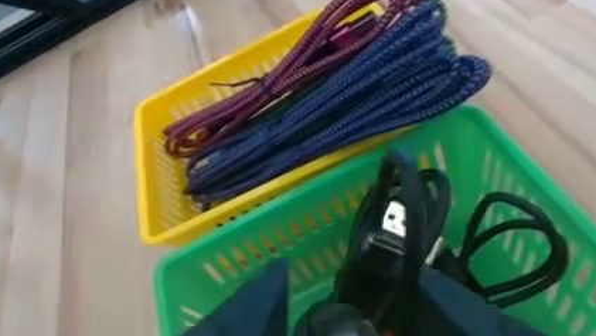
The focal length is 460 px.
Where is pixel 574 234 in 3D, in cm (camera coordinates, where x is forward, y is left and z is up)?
(14.2, -8.7, -2.1)

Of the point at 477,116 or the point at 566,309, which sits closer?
the point at 566,309

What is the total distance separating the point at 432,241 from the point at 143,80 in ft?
1.076

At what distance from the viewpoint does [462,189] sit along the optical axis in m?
0.202

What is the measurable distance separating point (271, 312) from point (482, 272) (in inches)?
5.34

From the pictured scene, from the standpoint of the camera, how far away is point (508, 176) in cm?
16.8

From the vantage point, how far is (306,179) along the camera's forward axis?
0.198 m

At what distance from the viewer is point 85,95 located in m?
0.436

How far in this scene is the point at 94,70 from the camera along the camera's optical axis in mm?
464

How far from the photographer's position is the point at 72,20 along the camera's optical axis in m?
0.528

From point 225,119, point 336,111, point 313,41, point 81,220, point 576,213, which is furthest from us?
point 81,220

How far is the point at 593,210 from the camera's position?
7.85 inches

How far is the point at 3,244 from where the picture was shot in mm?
339

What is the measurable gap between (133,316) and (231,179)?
0.323 feet

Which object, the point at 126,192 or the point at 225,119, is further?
the point at 126,192

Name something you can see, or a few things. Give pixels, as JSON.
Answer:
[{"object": "bundled black USB cable", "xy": [397, 224]}]

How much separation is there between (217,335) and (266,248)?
0.137 meters

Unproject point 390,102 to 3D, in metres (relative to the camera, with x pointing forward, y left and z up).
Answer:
(0.171, -0.034, 0.024)
